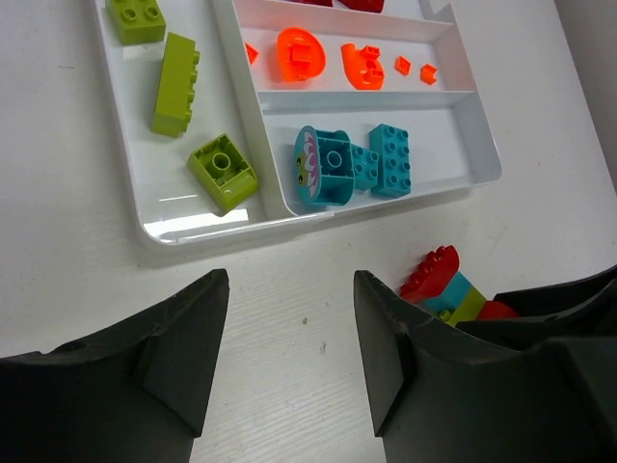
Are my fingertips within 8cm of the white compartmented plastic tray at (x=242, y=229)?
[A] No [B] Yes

[A] No

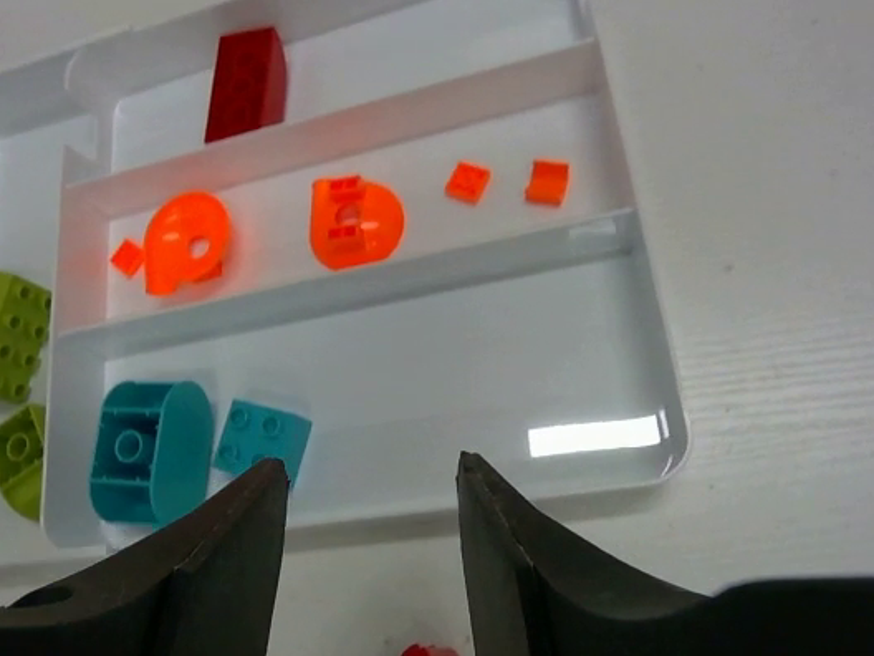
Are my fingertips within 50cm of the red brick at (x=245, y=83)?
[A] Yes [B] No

[A] Yes

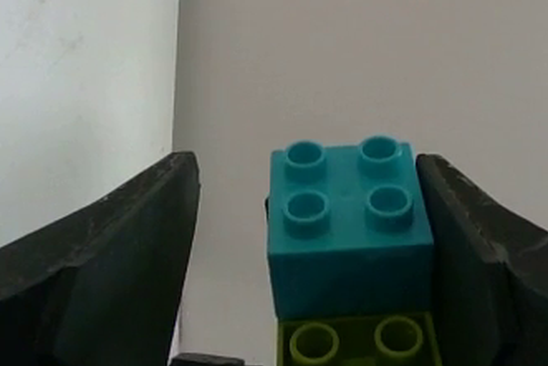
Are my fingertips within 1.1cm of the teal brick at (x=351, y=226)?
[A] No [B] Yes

[A] No

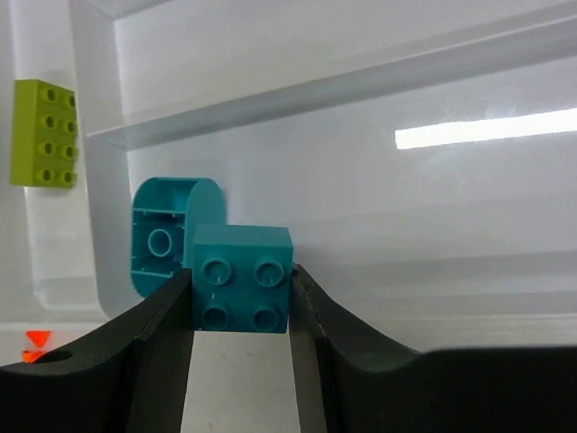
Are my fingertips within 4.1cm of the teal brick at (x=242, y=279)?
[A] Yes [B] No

[A] Yes

